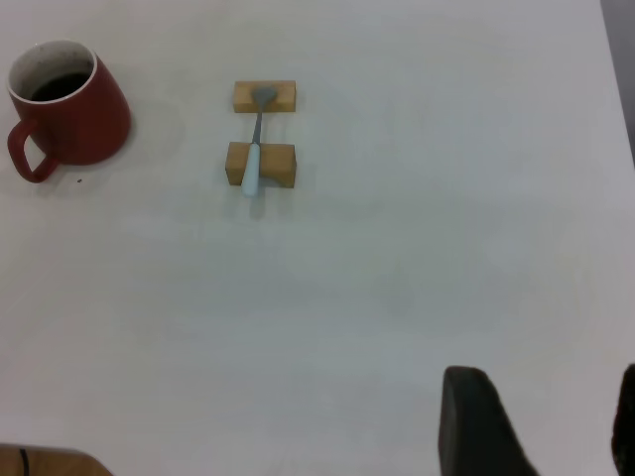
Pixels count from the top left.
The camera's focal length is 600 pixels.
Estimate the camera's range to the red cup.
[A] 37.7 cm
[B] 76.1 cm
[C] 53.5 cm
C
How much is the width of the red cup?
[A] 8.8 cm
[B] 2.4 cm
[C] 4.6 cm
A
